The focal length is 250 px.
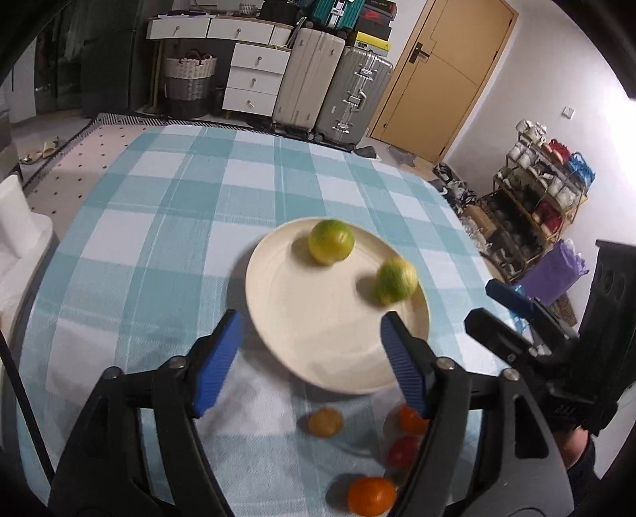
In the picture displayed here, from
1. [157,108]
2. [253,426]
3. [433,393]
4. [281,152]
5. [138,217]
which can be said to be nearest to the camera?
[433,393]

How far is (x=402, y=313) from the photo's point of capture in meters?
0.29

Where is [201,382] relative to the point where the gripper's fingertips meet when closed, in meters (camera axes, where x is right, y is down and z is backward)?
(-0.038, 0.010, 0.062)

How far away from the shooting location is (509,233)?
4.641 feet

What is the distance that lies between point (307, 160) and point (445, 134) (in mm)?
2689

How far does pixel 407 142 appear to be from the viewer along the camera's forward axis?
2.47 meters

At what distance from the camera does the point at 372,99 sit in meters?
1.68

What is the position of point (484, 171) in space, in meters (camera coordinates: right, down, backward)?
(1.798, -0.813, -2.000)

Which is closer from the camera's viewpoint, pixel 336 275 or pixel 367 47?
pixel 336 275

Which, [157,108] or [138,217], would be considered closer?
[138,217]

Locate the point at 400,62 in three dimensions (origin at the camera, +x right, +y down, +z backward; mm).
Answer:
(864, -1824, -1755)

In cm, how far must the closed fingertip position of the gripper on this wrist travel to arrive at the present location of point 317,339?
12.0

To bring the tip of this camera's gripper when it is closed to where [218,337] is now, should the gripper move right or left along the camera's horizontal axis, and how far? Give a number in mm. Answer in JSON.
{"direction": "left", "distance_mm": 39}

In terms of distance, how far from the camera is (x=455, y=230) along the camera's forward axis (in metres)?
0.51

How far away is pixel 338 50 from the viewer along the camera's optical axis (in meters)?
1.37

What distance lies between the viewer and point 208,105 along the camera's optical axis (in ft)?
5.94

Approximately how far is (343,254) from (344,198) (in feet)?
0.60

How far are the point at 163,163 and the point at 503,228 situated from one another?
2.06m

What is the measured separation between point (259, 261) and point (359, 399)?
178 mm

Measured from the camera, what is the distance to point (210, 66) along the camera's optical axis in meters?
1.47

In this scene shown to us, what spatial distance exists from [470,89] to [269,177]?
2.85m

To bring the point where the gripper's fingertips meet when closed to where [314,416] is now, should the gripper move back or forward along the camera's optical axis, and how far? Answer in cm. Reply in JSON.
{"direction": "forward", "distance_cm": 4.1}

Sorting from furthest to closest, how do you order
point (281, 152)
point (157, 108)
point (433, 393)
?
1. point (157, 108)
2. point (281, 152)
3. point (433, 393)

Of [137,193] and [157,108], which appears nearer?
[137,193]

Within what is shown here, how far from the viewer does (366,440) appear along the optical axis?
0.18 m

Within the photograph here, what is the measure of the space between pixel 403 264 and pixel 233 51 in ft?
6.57

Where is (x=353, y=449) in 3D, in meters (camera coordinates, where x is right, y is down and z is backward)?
(0.039, 0.187, -0.170)
